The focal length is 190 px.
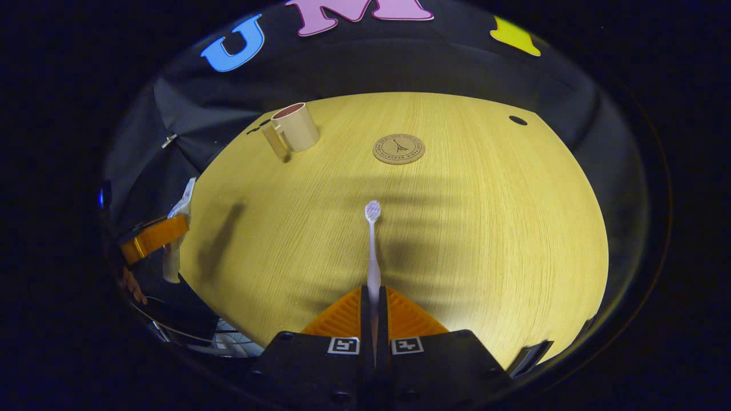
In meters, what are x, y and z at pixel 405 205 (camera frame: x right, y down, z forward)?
(0.049, -0.007, 0.230)

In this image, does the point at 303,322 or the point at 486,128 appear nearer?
the point at 303,322

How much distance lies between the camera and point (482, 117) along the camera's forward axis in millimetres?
321

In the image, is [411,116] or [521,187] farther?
[411,116]

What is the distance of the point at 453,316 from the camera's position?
0.14 m

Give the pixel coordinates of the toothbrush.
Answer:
[372,245]

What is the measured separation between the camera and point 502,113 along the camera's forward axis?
1.079 feet

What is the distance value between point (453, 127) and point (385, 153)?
0.558ft

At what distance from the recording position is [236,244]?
245mm

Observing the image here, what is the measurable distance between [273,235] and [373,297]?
0.18 m

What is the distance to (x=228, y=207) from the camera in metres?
0.30

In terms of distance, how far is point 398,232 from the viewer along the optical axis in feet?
0.69

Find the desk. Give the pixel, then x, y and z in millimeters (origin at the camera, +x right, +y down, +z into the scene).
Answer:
(485, 228), at (145, 25, 191)

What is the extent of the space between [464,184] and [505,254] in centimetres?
12.3

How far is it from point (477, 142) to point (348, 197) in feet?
0.85

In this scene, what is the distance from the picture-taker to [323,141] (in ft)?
1.15

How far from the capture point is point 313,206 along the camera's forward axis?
10.12 inches

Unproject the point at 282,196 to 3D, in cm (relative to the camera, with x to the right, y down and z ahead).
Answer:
(-14.0, -2.7, 28.2)

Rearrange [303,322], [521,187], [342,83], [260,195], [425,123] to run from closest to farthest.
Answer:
[303,322]
[521,187]
[260,195]
[425,123]
[342,83]
